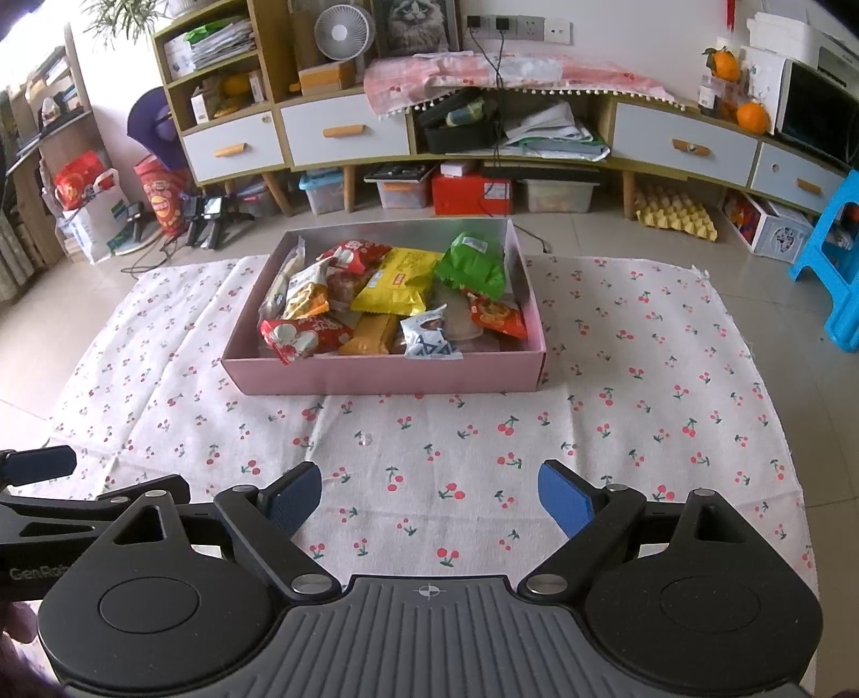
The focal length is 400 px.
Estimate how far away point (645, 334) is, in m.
0.339
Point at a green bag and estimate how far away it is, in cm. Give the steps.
Location: (472, 265)
Opposite edges: (444, 256), (504, 273)
Size in the image = √((504 − 444)² + (273 − 256)²) = 62 px
Physical size ≈ 5.1 cm
Depth = focal length × physical size / size in the image = 400 × 5.1 / 62 = 32.9 cm
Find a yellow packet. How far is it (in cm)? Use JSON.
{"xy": [398, 289], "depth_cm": 32.6}
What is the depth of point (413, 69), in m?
0.840
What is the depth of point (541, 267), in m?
0.409
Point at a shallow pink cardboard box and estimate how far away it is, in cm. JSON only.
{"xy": [514, 369], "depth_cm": 28.9}
